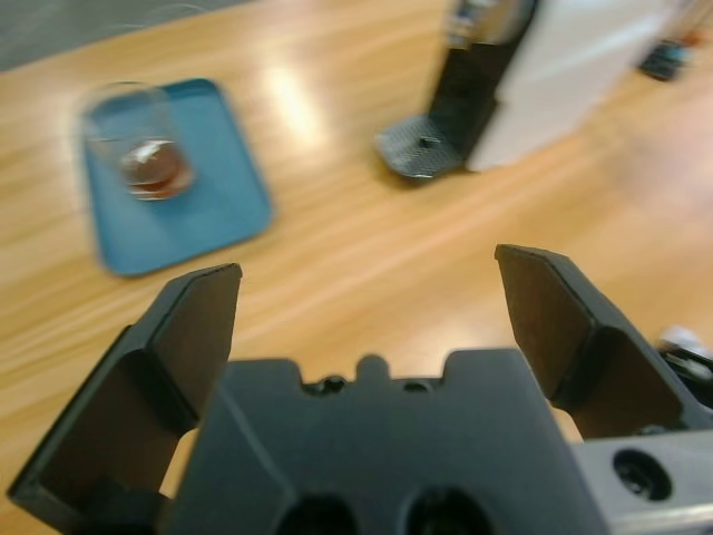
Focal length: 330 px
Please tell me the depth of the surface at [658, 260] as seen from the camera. approximately 0.389 m
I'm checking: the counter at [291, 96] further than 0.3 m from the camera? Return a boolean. true
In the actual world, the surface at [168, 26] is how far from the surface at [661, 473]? approximately 0.650 m
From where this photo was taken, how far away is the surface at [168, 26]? approximately 0.454 m
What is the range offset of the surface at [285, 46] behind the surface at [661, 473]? approximately 0.414 m
